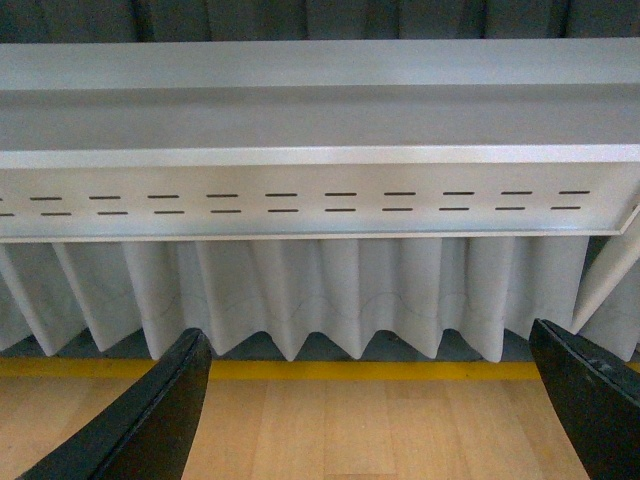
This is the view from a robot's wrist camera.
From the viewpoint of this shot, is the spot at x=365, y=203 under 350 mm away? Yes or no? no
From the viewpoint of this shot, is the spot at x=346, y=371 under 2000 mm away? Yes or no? yes
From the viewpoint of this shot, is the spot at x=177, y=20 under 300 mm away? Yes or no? no
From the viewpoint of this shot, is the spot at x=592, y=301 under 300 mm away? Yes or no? no
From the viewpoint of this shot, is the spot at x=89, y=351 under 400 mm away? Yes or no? no
